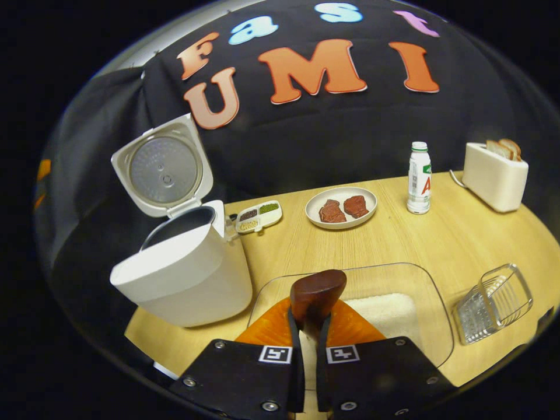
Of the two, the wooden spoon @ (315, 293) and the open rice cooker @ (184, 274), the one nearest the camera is the wooden spoon.
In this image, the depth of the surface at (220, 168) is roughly 87.4 centimetres.
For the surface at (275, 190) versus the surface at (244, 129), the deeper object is the surface at (275, 190).
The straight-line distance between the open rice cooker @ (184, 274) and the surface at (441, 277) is 39.2 centimetres.
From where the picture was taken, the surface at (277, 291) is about 32.3 centimetres away.
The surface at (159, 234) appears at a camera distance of 40.4 centimetres.
